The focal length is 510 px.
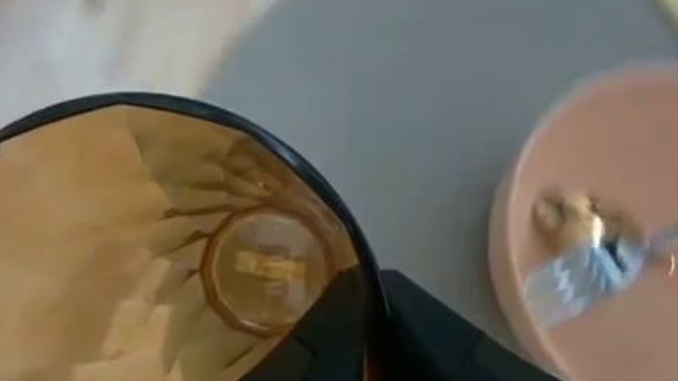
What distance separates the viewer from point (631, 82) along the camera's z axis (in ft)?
0.704

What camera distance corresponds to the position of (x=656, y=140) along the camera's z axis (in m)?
0.242

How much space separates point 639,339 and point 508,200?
11.3 centimetres

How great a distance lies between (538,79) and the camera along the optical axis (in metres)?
0.297

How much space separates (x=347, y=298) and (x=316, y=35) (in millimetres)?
223

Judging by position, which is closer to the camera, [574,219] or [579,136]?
[579,136]

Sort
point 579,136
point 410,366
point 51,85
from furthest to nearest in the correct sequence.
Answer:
point 51,85
point 579,136
point 410,366

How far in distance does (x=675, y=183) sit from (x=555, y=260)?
0.066 meters

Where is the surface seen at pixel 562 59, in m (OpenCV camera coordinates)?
(0.129, -0.076, 0.302)

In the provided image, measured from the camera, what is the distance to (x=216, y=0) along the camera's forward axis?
0.284 metres

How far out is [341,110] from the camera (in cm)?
27.8

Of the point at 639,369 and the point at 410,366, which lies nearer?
the point at 410,366

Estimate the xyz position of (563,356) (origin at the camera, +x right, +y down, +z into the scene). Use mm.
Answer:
(110, 82, 249)

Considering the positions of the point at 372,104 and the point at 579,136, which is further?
the point at 372,104

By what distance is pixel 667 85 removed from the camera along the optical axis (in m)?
0.218

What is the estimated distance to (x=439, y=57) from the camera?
29.2cm

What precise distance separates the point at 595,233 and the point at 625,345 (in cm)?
5.6

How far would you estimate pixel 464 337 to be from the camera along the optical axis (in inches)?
2.92

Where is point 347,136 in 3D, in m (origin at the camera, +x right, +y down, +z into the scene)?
(0.004, -0.029, 0.275)

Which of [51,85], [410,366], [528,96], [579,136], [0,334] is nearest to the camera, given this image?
[410,366]

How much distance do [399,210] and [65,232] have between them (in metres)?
0.172

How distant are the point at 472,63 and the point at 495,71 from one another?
1.4 cm

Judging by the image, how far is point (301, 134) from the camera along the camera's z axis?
272 millimetres
